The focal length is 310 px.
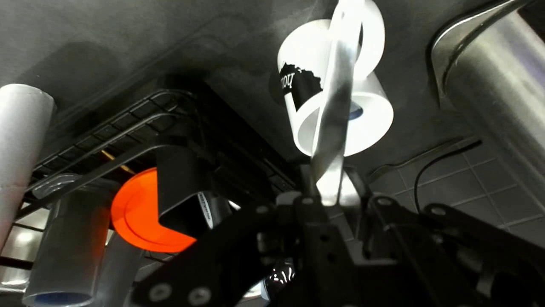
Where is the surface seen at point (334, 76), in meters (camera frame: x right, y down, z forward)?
(0.029, -0.037, 0.149)

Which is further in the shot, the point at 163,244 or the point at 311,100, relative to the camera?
the point at 163,244

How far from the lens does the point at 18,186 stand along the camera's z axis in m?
0.28

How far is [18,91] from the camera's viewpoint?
309 mm

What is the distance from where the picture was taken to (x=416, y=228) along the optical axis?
10.1cm

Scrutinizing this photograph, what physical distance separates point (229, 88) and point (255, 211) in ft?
0.86

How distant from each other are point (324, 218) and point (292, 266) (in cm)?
20.0

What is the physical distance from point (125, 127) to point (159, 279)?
11.06 inches

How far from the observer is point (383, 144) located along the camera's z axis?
19.16 inches

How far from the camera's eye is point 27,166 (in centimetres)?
29.4

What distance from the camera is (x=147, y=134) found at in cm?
34.7

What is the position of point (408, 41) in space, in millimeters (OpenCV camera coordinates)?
(146, -120, 334)

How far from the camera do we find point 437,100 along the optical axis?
16.40 inches

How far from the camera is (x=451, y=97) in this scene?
0.38 metres

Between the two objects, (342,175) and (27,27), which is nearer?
(342,175)

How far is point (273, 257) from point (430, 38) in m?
0.32

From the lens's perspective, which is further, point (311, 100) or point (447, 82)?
point (447, 82)

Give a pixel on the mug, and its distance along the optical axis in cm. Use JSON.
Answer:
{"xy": [308, 49], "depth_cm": 26.9}
